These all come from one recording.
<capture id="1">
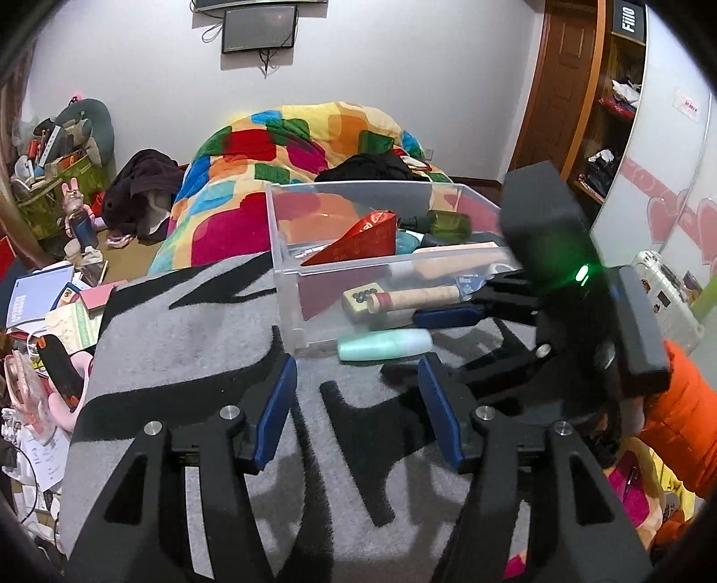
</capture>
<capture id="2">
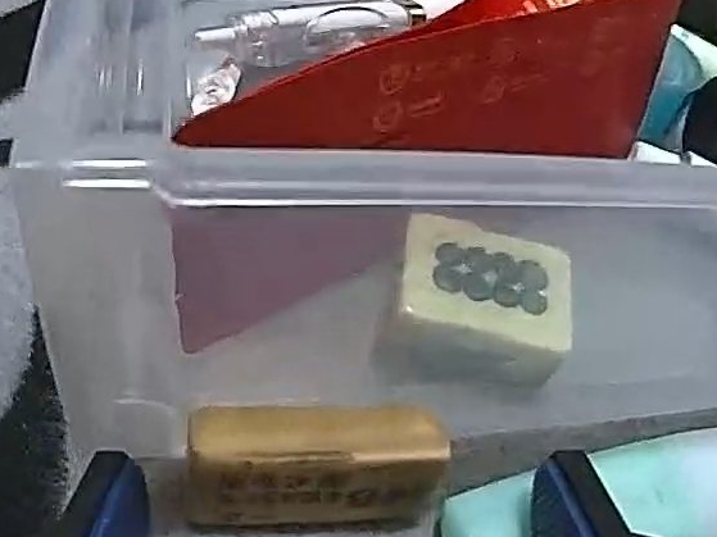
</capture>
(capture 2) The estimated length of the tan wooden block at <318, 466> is 0.040 m.
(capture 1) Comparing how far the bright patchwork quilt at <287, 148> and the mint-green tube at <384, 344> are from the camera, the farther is the bright patchwork quilt.
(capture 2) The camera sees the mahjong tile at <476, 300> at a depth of 0.102 m.
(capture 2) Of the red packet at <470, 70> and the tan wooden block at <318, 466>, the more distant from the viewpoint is the red packet.
